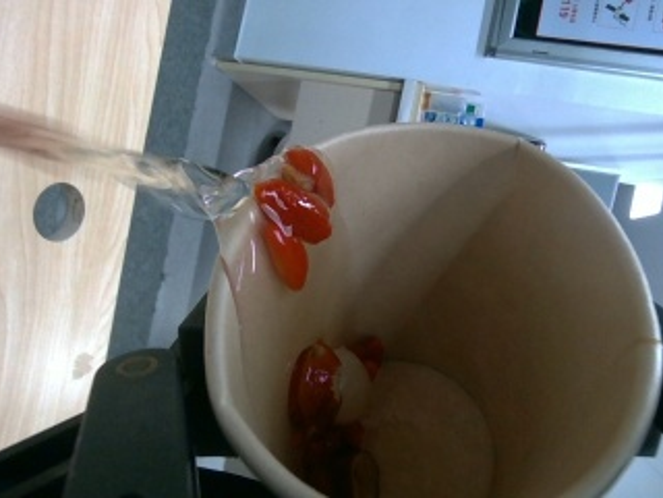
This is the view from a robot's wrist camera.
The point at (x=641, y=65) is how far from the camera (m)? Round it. about 1.2 metres
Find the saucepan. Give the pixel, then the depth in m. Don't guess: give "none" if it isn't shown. none
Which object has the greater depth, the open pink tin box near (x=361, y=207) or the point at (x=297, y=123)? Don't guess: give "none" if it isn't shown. none
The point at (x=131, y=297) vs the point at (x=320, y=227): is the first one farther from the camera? yep
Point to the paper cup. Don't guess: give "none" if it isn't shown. (x=514, y=281)
